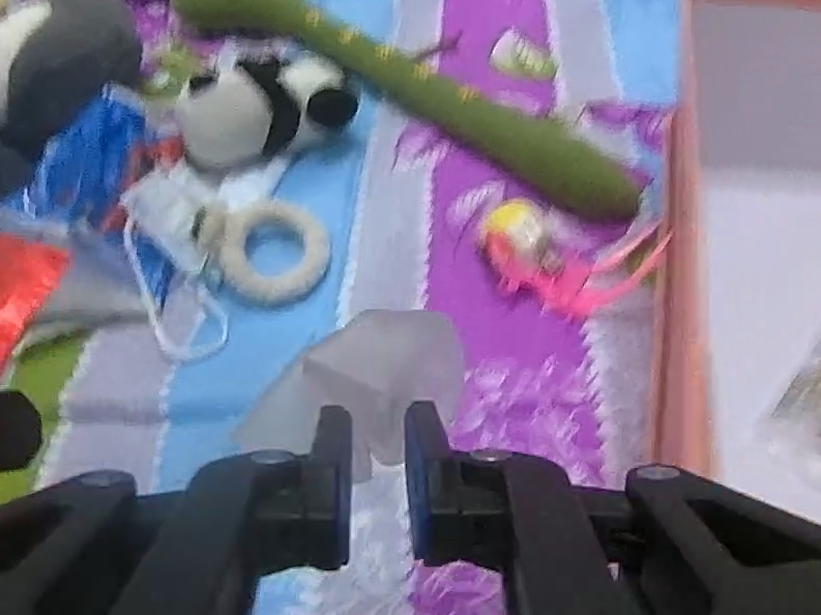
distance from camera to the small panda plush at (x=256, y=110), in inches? Around 17 in.
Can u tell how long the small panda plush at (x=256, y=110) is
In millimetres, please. I'd guess 103 mm.
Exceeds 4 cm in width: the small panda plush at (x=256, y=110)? Yes
